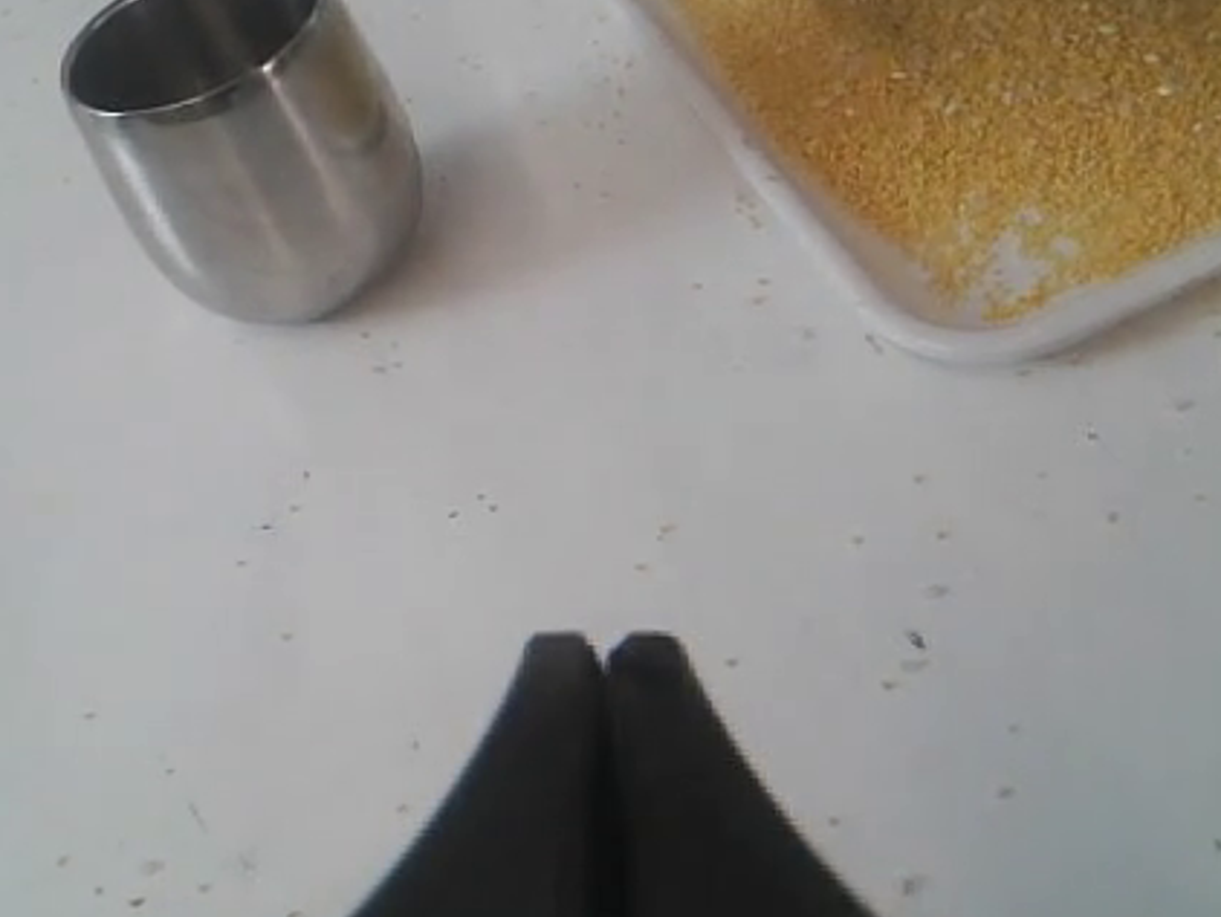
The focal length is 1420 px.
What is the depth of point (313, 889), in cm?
25.9
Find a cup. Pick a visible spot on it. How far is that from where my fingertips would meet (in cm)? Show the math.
Where the fingertips would meet: pixel (604, 738), depth ≈ 12.0 cm
Cup: pixel (235, 111), depth ≈ 31.8 cm
Ahead = object depth - fingertip depth = 31.8 - 12.0 = 19.8 cm
Right of the fingertips ≈ -7.9 cm
Down from the fingertips ≈ -8.7 cm
Distance = sqrt(ahead^2 + right^2 + down^2) = sqrt(19.8^2 + (-7.9)^2 + (-8.7)^2) = 23.0 cm
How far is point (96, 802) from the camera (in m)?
0.285
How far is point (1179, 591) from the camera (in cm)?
25.8
